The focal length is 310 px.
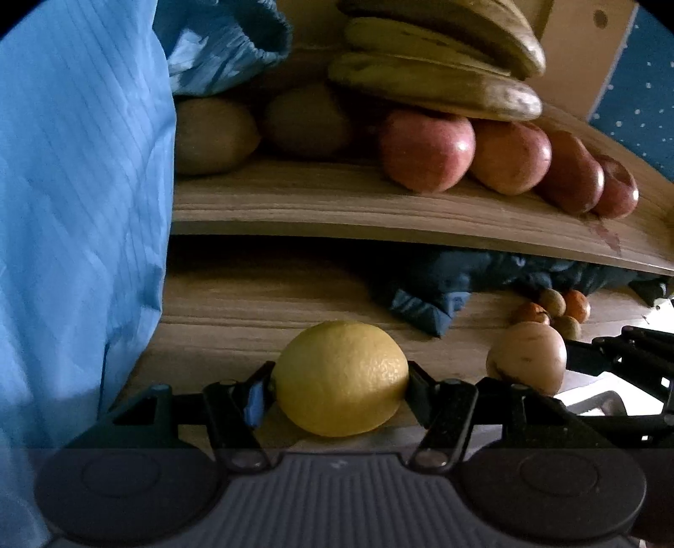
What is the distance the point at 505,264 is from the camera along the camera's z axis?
0.661ft

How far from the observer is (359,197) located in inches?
7.04

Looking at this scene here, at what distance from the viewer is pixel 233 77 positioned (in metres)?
0.139

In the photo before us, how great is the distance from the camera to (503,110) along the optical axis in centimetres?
13.3

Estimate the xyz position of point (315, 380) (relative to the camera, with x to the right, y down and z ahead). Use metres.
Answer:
(-0.010, 0.033, 0.116)

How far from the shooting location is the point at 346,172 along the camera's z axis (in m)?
0.188

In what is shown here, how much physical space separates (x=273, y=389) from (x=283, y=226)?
0.086 meters

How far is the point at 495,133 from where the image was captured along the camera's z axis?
17.0 centimetres

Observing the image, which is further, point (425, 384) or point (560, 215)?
point (560, 215)

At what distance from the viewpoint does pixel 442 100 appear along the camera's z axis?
13.3 centimetres

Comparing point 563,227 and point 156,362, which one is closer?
point 156,362

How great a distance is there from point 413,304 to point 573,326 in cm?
14.4

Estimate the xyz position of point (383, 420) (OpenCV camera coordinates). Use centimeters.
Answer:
(1.8, 5.3, 12.3)

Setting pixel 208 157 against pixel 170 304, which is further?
pixel 170 304

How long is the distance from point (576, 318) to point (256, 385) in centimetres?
26.6

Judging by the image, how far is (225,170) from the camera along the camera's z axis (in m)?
0.172

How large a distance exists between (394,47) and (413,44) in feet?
0.036

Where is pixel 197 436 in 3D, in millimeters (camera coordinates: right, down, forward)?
(-81, 82, 152)

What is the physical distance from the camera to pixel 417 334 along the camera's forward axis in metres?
0.210

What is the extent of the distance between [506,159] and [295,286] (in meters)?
0.170

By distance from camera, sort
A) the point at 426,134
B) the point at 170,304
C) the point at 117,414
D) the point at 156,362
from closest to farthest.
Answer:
the point at 117,414, the point at 426,134, the point at 156,362, the point at 170,304

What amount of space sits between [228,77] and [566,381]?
0.322 meters

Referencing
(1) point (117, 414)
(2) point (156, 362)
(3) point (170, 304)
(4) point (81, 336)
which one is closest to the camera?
(1) point (117, 414)
